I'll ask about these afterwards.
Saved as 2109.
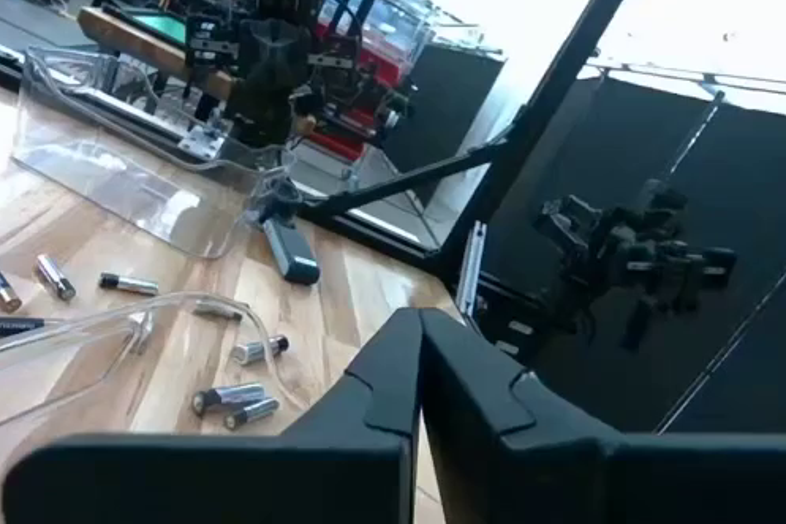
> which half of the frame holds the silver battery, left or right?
Left.
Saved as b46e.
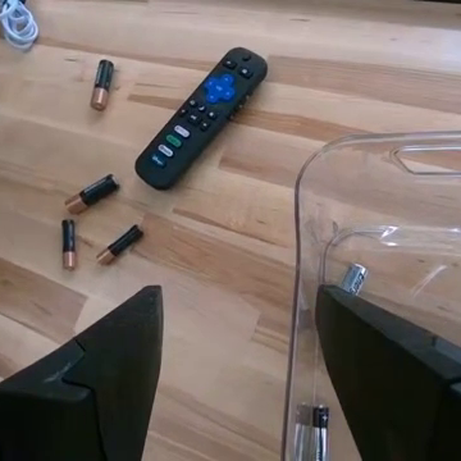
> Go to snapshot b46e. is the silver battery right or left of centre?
Right.
